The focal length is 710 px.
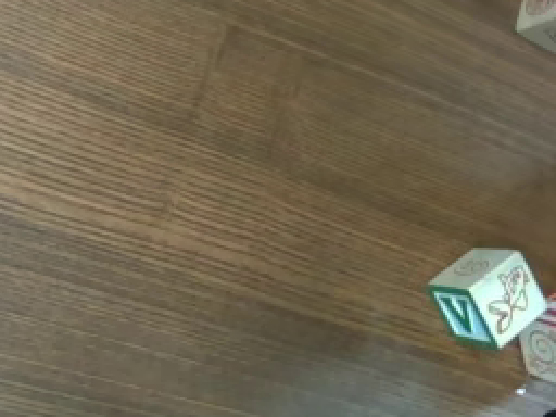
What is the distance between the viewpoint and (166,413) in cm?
27.2

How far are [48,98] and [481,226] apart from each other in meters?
0.200

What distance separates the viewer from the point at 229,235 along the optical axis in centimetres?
28.4

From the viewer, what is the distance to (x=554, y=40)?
343mm

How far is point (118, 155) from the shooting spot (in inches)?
10.52

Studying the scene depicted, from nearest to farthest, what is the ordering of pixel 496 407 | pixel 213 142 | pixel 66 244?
pixel 66 244 → pixel 213 142 → pixel 496 407

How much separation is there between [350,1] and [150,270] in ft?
0.477

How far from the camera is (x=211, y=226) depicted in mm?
282

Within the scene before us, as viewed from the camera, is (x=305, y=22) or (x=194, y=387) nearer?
(x=194, y=387)

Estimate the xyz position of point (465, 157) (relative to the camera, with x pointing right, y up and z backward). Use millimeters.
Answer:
(84, 23, -332)

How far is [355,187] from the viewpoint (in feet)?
1.012

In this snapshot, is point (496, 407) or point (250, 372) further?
point (496, 407)

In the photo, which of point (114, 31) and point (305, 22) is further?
point (305, 22)

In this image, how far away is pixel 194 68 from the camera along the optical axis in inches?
11.06

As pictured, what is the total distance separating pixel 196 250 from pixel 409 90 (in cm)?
12.1

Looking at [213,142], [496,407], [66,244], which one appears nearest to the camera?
[66,244]

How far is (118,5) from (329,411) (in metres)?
0.187

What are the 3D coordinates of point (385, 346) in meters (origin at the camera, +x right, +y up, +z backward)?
(0.045, -0.059, -0.312)

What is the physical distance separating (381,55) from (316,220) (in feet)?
0.261

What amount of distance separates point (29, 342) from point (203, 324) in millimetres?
67

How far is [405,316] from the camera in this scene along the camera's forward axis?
0.316m

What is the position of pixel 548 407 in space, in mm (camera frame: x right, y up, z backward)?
(125, -93, -346)

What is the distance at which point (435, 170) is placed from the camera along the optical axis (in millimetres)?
325
